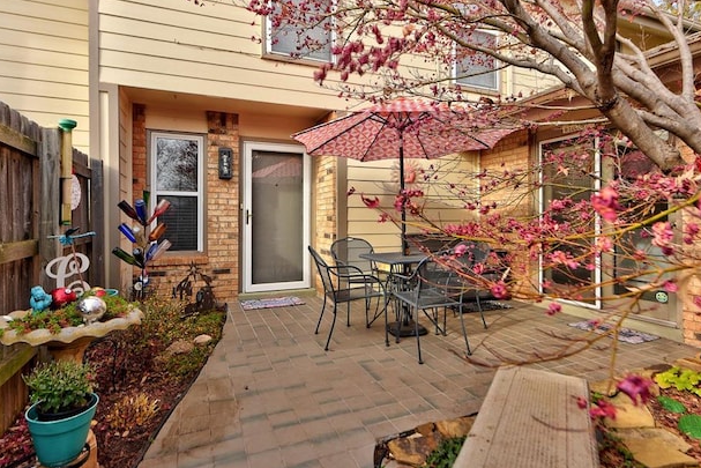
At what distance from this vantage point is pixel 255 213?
206 inches

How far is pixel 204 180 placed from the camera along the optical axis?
491cm

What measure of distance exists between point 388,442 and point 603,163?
3931mm

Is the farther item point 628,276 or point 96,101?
point 96,101

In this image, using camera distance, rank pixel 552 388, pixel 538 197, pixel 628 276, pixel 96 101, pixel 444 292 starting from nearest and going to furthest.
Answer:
pixel 628 276 → pixel 552 388 → pixel 444 292 → pixel 96 101 → pixel 538 197

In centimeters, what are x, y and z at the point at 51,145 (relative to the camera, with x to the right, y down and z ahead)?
(-214, -64, 254)

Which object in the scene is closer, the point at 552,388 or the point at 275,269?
the point at 552,388

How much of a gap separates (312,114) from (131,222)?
2.81m

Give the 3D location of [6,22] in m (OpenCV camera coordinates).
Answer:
(-3.89, -2.39, 4.01)

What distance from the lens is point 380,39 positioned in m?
2.05

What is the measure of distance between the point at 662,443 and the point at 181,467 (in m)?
2.49

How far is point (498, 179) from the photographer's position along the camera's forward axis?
109 inches

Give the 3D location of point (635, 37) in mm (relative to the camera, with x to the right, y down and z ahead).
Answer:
(4763, -3281, 6087)

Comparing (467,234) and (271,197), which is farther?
(271,197)

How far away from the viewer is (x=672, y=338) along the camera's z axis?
353 centimetres

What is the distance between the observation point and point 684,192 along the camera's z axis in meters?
1.40

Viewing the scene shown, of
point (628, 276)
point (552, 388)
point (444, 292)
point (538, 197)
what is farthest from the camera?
point (538, 197)

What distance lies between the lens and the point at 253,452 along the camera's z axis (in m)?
1.86

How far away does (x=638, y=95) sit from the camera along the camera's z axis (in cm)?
175

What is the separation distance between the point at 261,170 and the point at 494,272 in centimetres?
356

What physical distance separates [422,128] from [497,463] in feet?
8.99

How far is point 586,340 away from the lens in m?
0.97

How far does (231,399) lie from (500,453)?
5.65 feet
